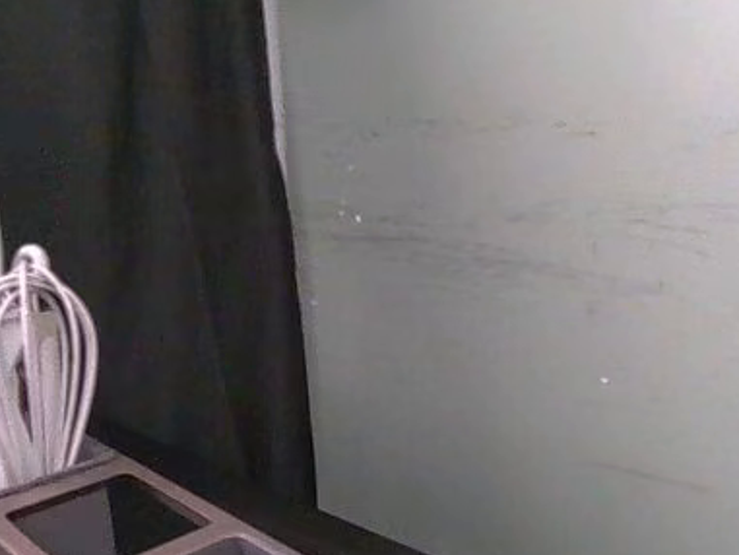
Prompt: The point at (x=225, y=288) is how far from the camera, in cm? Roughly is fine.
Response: 98 centimeters

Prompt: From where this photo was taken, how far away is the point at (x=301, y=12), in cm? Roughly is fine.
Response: 92 centimeters

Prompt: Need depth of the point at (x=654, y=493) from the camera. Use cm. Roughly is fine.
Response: 71 centimeters

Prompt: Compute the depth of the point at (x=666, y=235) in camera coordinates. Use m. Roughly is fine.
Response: 0.66 meters

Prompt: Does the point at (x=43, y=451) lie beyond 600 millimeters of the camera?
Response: no

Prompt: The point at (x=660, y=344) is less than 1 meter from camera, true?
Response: yes

